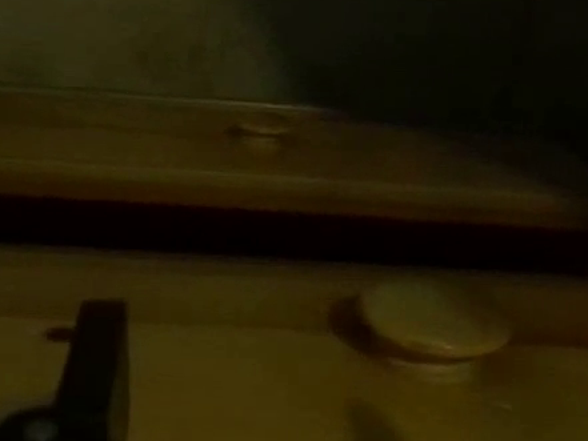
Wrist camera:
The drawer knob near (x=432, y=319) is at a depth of 29 centimeters.
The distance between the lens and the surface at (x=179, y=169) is 65 centimeters.
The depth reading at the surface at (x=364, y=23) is 88 centimeters.
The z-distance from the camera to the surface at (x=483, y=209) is 68 centimeters.
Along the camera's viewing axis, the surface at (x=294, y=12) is 87 centimeters out.
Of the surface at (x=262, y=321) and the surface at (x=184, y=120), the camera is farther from the surface at (x=184, y=120).
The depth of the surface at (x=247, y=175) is 65 centimeters.
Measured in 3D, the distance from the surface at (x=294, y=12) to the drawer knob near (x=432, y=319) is 62 centimeters.
